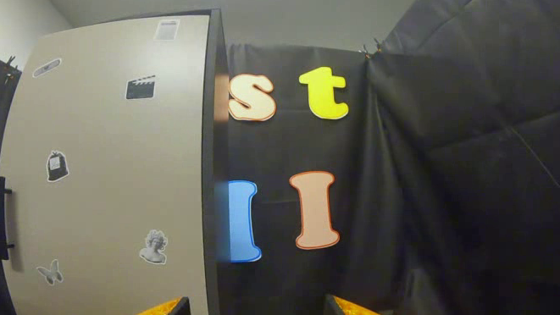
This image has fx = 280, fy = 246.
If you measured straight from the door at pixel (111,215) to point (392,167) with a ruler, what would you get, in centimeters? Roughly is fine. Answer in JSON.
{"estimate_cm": 97}
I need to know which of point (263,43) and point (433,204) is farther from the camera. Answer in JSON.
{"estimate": "point (263,43)"}
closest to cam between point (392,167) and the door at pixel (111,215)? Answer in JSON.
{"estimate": "door at pixel (111,215)"}
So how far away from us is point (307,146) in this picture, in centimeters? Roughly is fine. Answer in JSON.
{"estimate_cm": 107}
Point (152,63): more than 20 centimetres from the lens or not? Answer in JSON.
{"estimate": true}
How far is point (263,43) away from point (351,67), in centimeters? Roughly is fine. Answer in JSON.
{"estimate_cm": 45}
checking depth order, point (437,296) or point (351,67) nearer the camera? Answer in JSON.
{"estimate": "point (437,296)"}
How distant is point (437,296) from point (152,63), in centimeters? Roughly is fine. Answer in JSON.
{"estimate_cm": 108}
